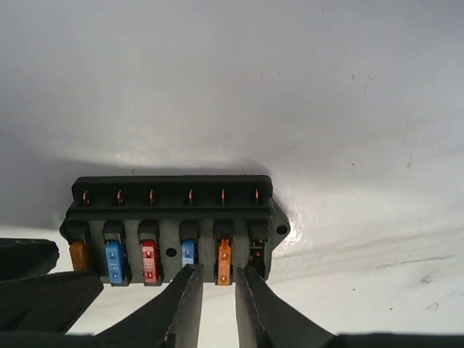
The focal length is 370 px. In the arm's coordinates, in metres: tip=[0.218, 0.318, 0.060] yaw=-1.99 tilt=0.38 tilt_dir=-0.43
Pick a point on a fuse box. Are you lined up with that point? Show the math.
Fuse box: pixel (131, 228)
Spot straight below the gripper: (212, 252)
Gap right in the image: about -0.035 m
Gap up in the image: about 0.011 m
Image right, in the arm's axes = (cos(yaw), sin(yaw)) = (cos(-1.99), sin(-1.99)) = (-0.407, -0.913)
Image up, in the arm's axes = (-sin(yaw), cos(yaw)) = (0.913, -0.407)
Move = gap right * image right + gap up * image up = -0.035 * (-0.407, -0.913) + 0.011 * (0.913, -0.407) = (0.024, 0.027) m
Goal = tip + move = (0.218, 0.318) + (0.024, 0.027) = (0.242, 0.345) m
Distance to move = sqrt(0.024^2 + 0.027^2) = 0.036 m
Lined up (within 0.02 m)? 0.036 >= 0.02, so no
